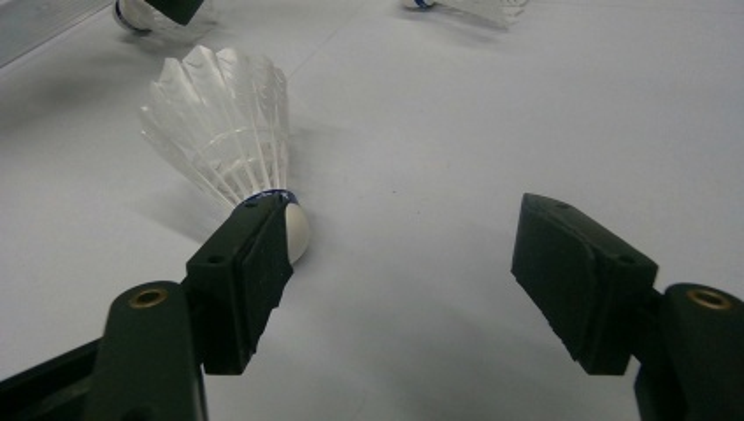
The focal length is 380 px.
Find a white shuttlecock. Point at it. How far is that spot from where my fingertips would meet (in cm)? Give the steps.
Where the fingertips would meet: pixel (401, 232), depth ~ 11.2 cm
White shuttlecock: pixel (214, 114), depth ~ 13.8 cm
Ahead = object depth - fingertip depth = 13.8 - 11.2 = 2.6 cm
Right of the fingertips ~ -6.6 cm
Down from the fingertips ~ -4.1 cm
Straight-line distance = sqrt(ahead**2 + right**2 + down**2) = sqrt(2.6**2 + (-6.6)**2 + (-4.1)**2) = 8.2 cm
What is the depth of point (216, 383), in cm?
12.0
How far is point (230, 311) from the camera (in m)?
0.066
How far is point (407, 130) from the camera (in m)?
0.181
